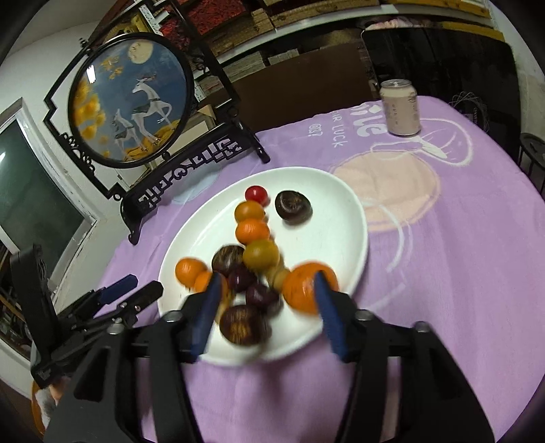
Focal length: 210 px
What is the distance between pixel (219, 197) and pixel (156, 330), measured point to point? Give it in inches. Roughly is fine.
11 inches

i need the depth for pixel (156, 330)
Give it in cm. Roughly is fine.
6 centimetres

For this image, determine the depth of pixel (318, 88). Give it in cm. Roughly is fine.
83 centimetres

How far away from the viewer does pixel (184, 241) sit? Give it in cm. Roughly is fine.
29 centimetres

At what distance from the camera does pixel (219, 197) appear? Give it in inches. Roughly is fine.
12 inches

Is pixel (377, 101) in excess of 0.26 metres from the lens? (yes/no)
yes

